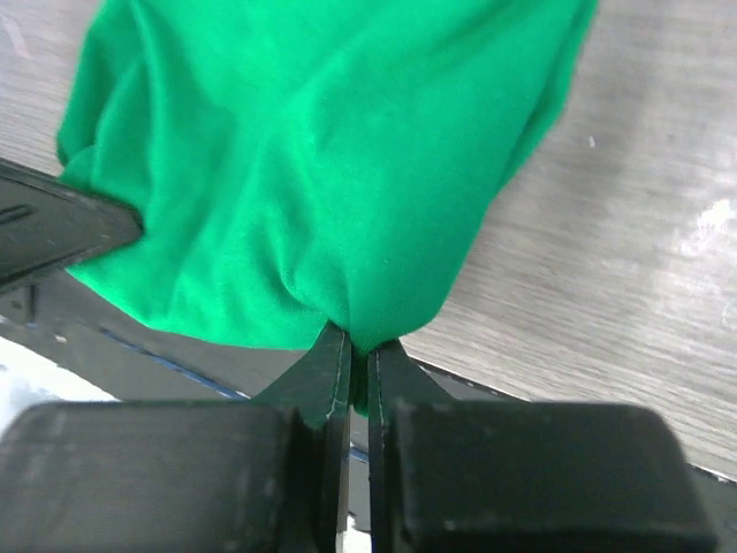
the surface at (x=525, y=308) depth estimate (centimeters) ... 18.4
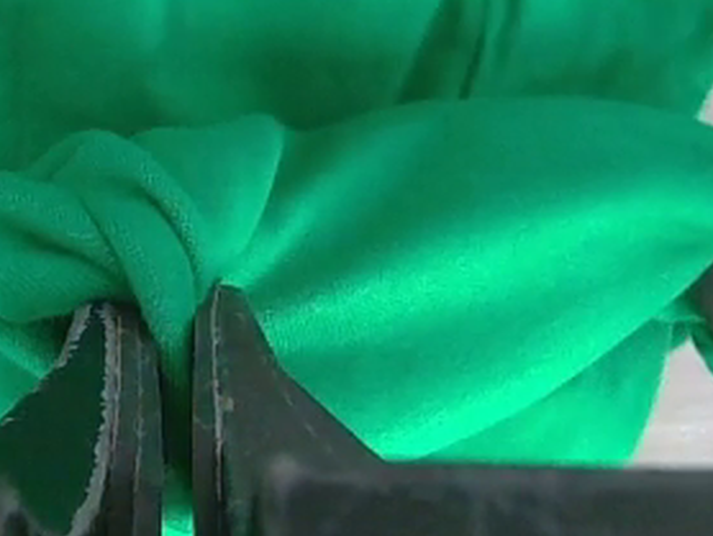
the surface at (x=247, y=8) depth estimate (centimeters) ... 19.9
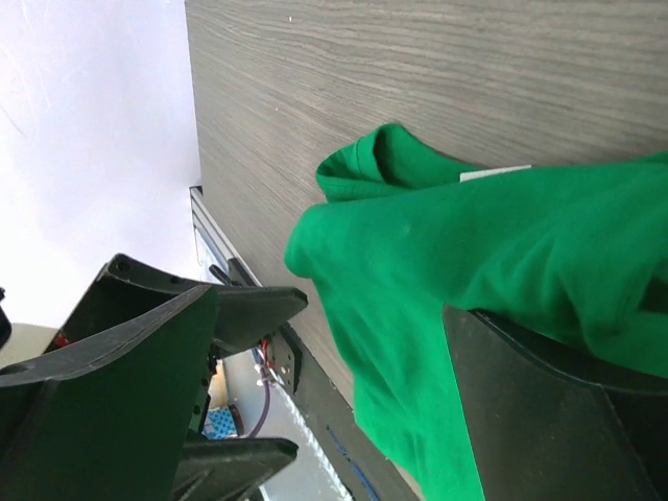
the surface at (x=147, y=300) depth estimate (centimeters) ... 24.6
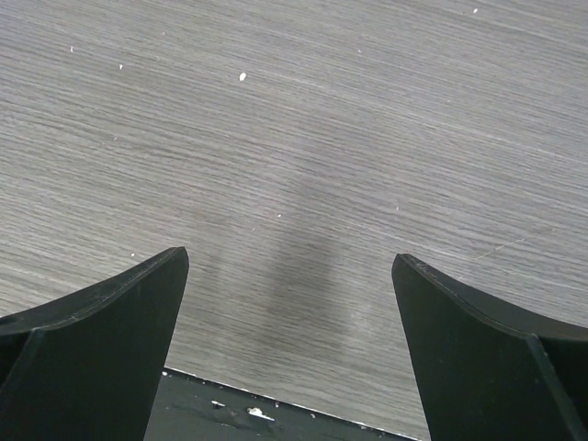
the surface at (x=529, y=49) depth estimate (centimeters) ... 25.1
